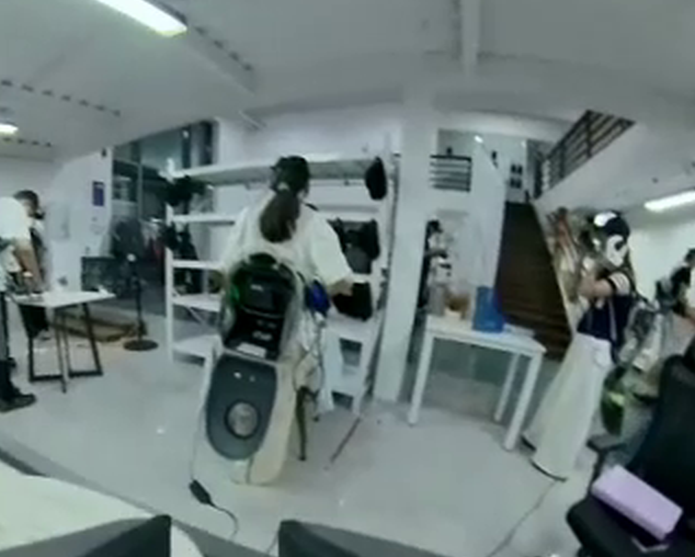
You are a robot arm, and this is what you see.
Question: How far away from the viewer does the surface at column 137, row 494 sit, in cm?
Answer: The surface at column 137, row 494 appears at a camera distance of 107.5 centimeters.

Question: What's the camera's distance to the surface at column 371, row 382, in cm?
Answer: The range from the camera to the surface at column 371, row 382 is 296.4 centimeters.

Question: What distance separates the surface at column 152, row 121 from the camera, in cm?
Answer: Seen from the camera, the surface at column 152, row 121 lies at a depth of 350.1 centimeters.

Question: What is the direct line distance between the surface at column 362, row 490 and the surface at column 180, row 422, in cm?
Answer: Taking depth into account, the surface at column 362, row 490 and the surface at column 180, row 422 are 123.7 centimeters apart.

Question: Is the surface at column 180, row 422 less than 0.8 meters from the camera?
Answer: No.

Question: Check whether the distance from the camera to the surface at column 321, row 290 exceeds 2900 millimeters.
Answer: No.

